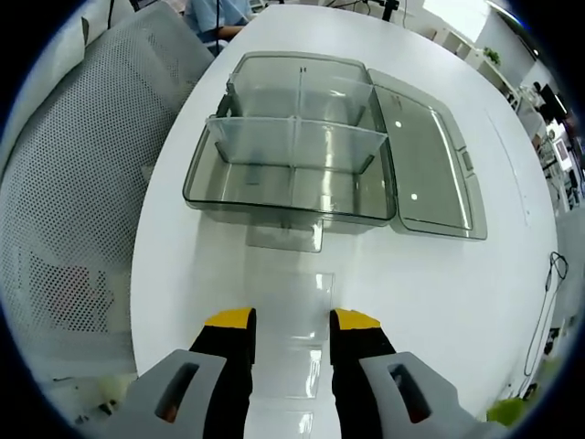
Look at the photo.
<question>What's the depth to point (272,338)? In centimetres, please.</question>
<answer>11.6 cm</answer>
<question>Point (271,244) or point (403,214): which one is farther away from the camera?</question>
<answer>point (271,244)</answer>
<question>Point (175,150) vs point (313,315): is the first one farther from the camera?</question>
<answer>yep</answer>
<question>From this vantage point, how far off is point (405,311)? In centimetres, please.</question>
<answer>12.1 cm</answer>
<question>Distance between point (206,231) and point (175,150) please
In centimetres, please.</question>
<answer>9.2 cm</answer>
